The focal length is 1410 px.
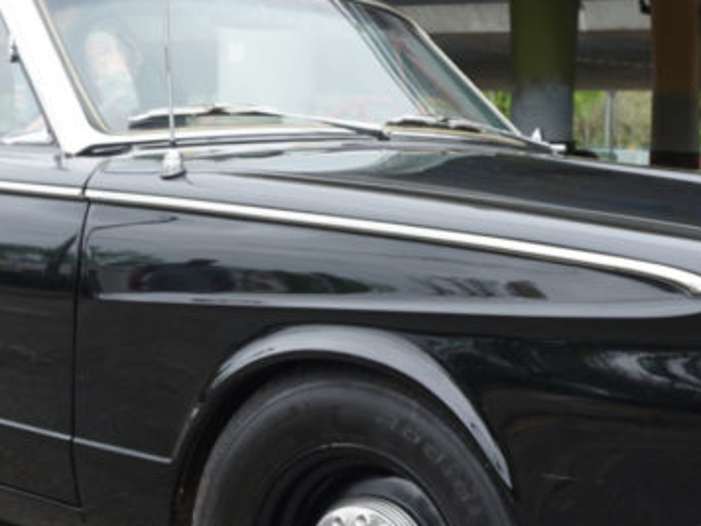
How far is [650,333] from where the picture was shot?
226cm

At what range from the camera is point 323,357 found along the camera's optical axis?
258 cm

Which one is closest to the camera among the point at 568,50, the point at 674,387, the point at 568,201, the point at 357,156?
the point at 674,387

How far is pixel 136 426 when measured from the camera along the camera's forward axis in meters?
2.88

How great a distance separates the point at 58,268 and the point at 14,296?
14 cm

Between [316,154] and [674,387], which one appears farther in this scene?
[316,154]

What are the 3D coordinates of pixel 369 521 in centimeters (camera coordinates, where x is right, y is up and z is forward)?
(3, -47, 258)

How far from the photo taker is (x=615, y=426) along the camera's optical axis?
2.29 meters

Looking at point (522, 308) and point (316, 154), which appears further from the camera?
point (316, 154)

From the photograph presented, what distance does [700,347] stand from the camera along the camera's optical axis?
223cm

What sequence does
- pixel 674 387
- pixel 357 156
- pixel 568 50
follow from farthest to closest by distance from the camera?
pixel 568 50, pixel 357 156, pixel 674 387

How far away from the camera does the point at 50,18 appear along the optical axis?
3.41 metres

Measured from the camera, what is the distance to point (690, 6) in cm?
2630

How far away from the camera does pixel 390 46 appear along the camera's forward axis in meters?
3.95

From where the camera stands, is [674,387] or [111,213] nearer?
[674,387]

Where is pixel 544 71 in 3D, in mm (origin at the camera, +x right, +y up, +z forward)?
(2838, 2801, 20682)

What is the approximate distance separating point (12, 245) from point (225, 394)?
0.68 meters

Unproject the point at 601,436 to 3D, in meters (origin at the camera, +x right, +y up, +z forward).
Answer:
(0.41, -0.28, 2.30)

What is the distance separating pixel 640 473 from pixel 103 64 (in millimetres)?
1752

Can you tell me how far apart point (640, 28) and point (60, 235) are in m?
31.9

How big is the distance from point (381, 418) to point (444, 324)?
0.21 meters

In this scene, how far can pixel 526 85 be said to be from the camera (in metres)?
20.8

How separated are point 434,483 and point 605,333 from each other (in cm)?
41
